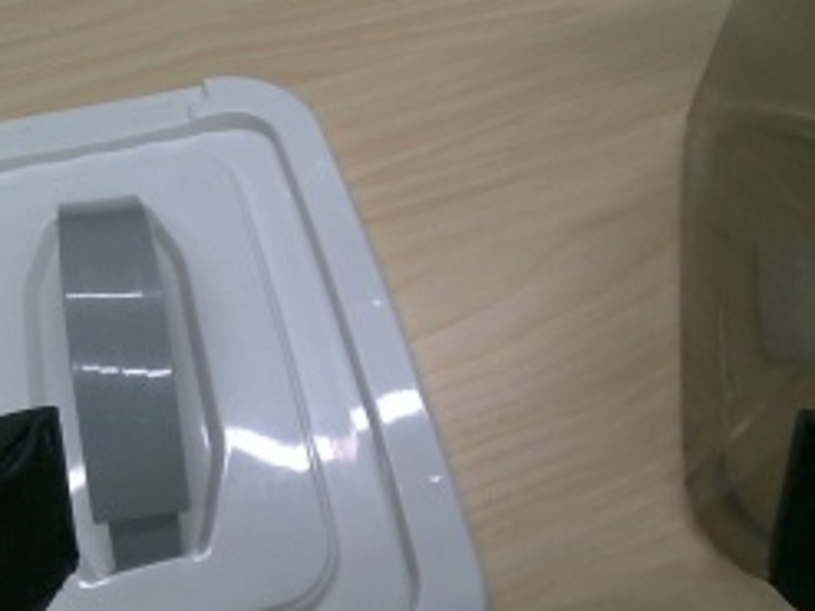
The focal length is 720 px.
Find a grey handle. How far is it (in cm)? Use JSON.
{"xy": [120, 374], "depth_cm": 17.9}
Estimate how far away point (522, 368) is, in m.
0.227
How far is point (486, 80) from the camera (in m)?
0.294
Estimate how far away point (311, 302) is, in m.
0.233
